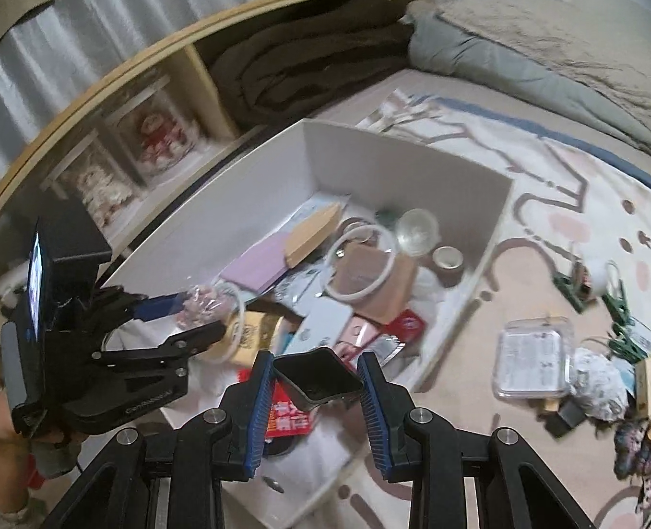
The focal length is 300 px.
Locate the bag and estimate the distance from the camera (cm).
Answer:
(202, 303), 24.8 cm

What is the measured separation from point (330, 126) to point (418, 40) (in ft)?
1.947

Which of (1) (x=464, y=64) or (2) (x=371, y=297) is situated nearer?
(2) (x=371, y=297)

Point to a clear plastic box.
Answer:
(533, 363)

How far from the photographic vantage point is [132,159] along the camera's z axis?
526 millimetres

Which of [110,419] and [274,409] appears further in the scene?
[274,409]

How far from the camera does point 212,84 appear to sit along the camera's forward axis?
1.597 ft

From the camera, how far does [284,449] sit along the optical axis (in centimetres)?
20.8

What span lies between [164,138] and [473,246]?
0.633 m

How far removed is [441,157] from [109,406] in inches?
12.60

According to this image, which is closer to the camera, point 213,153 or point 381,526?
point 381,526

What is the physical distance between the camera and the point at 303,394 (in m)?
0.094

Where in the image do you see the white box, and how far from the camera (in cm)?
(410, 161), 28.4 cm

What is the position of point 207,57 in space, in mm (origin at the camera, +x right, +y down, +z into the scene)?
(-246, -448, 484)

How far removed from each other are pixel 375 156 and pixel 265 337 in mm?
223

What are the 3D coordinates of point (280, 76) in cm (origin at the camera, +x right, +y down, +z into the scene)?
(-8.3, -36.8, 48.9)

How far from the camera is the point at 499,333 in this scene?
0.792 feet

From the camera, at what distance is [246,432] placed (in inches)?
2.78

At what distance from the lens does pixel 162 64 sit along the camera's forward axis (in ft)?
1.483

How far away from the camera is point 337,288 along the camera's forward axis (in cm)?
28.4

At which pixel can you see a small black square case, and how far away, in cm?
[314, 375], 10.0 cm
